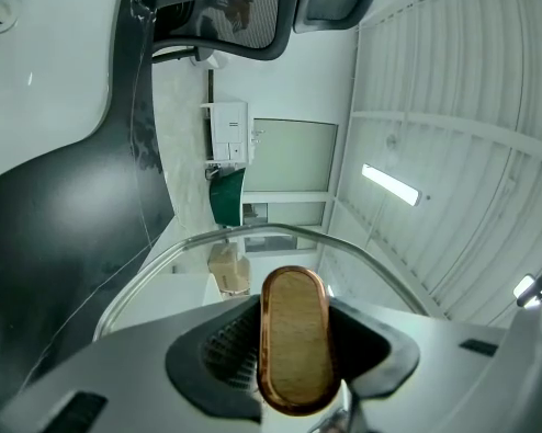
The z-distance from the camera to the point at (216,173) is 3.07 meters.
The point at (189,209) has a depth from the camera of 2.12 meters.
The front-to-back separation from the point at (153,149) back to the point at (424,128) is 1.15 meters.
The point at (157,128) has a depth from the camera of 1.28 meters.
From the lens, the point at (386,149) is about 1.79 meters away.
The camera depth at the point at (236,191) is 2.88 meters.
Measured point to point, the point at (216,173) and the point at (236,191) are 0.60 meters apart.
As the crow flies, the point at (189,209) to the point at (153,149) is 2.07 meters.
